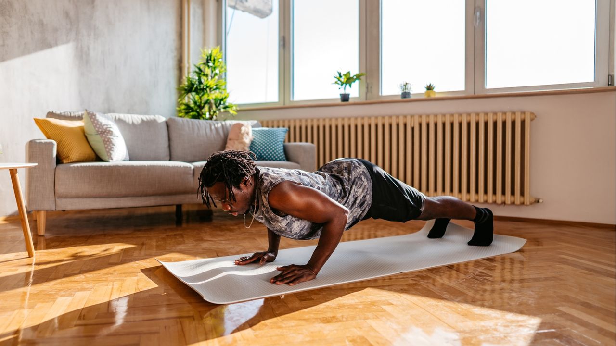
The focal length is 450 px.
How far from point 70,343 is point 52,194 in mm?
1951

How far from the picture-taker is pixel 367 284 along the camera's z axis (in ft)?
5.98

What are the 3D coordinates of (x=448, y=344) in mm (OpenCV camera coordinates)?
(382, 466, 1232)

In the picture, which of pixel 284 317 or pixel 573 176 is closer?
pixel 284 317

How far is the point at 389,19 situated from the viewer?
435 centimetres

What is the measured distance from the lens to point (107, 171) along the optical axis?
3.00m

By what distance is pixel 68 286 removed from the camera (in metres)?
1.79

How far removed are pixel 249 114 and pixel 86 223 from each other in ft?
7.04

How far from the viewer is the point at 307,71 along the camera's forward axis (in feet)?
15.9

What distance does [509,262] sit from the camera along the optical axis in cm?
219

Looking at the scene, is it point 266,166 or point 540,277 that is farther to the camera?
point 266,166

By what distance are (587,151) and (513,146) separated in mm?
511

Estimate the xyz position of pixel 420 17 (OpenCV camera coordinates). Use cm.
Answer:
(104, -144, 420)

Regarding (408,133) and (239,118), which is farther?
(239,118)

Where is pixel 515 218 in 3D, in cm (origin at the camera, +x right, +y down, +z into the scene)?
(167, 37, 366)

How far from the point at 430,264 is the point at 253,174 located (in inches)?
38.1

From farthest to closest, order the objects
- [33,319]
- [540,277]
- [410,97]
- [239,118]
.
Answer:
[239,118], [410,97], [540,277], [33,319]

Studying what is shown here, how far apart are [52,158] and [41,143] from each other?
111 mm

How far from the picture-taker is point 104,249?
2465 mm

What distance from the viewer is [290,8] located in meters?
4.88

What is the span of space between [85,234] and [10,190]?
1.17m

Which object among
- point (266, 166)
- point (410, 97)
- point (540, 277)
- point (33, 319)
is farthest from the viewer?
point (410, 97)

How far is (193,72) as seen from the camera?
477cm
